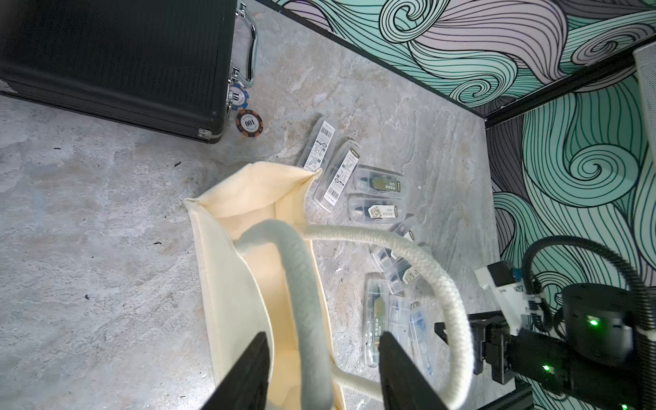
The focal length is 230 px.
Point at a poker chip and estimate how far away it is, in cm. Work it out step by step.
Location: (249, 121)
Edge pixels: (245, 135), (253, 111)
Apparent size = √((253 − 245)² + (135 − 111)²) = 25 px
Real size ≈ 4.1 cm
Depth = focal length × real size ÷ apparent size = 230 × 4.1 ÷ 25 = 37.7 cm
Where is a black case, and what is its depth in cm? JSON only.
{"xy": [131, 62], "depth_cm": 24.7}
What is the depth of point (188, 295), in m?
0.283
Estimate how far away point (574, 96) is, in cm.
61.1
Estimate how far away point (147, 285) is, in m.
0.265
